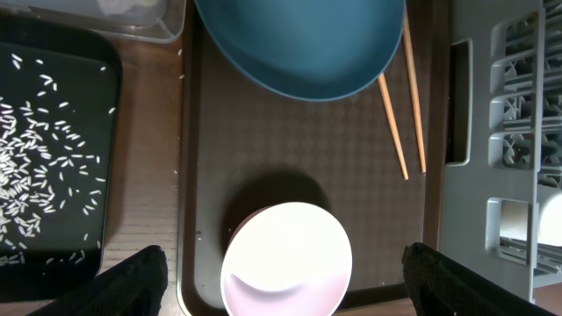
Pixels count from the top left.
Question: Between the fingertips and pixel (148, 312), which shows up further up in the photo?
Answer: the fingertips

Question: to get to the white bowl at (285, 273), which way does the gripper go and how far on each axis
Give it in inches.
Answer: right 0.1 inches, down 6.0 inches, forward 5.2 inches

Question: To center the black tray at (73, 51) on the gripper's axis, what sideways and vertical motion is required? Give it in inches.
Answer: left 6.4 inches, up 2.0 inches

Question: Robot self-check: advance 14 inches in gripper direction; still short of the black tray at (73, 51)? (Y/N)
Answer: N

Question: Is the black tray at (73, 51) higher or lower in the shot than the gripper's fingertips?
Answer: higher

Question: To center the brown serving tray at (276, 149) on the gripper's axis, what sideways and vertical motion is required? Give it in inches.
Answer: left 0.3 inches, down 1.8 inches

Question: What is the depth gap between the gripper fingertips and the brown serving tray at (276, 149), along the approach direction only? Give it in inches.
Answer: 7.4 inches

